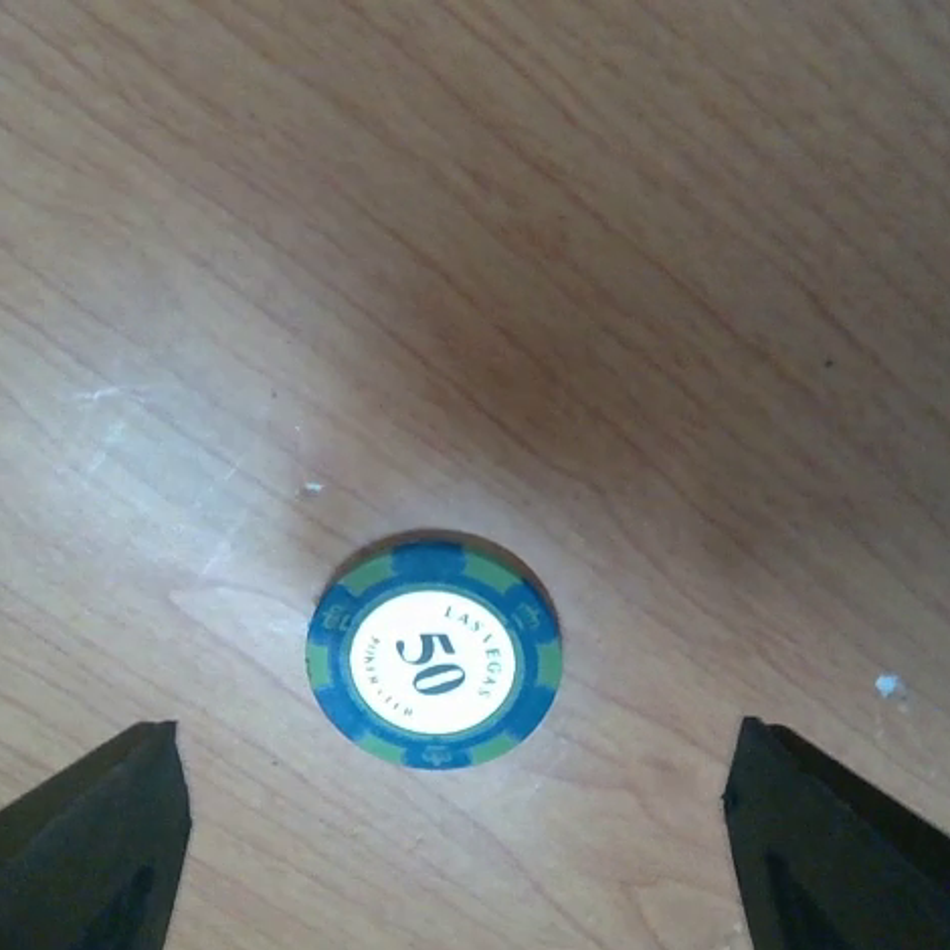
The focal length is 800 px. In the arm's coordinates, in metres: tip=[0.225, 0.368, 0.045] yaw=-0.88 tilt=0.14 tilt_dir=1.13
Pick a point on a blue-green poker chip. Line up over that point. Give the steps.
Blue-green poker chip: pixel (433, 655)
Where the gripper would land: (471, 646)
Gap right in the image: about -0.006 m
Gap up in the image: about -0.001 m
Image right, in the arm's axes = (cos(yaw), sin(yaw)) = (cos(-0.88), sin(-0.88)) = (0.637, -0.771)
Image up, in the arm's axes = (-sin(yaw), cos(yaw)) = (0.771, 0.637)
Move = gap right * image right + gap up * image up = -0.006 * (0.637, -0.771) + (-0.001) * (0.771, 0.637) = (-0.005, 0.004) m
Goal = tip + move = (0.225, 0.368) + (-0.005, 0.004) = (0.220, 0.372) m
Length of the move = sqrt((-0.005)^2 + 0.004^2) = 0.006 m
Lined up to begin with (within 0.02 m)? 0.006 < 0.02, so yes
